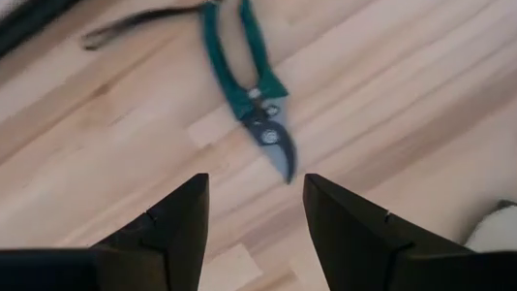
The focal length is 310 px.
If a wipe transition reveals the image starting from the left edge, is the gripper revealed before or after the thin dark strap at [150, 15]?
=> After.
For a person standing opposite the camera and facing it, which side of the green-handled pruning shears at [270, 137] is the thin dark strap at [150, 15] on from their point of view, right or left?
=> Right.
